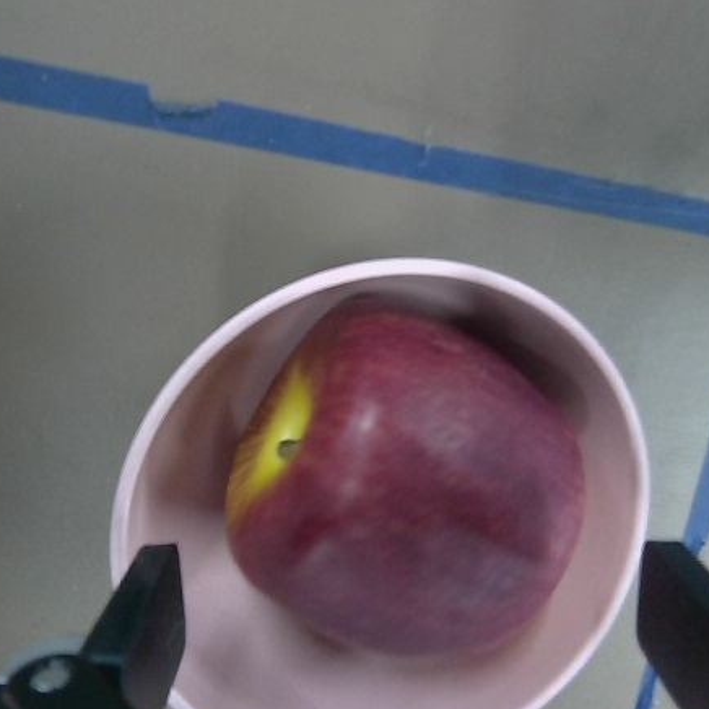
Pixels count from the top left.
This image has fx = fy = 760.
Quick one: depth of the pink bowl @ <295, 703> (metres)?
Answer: Close to 0.188 m.
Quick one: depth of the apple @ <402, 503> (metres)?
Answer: Close to 0.156 m.
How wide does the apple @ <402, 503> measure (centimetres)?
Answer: It's about 8.0 cm across.
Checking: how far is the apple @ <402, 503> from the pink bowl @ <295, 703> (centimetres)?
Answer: 6.8 cm
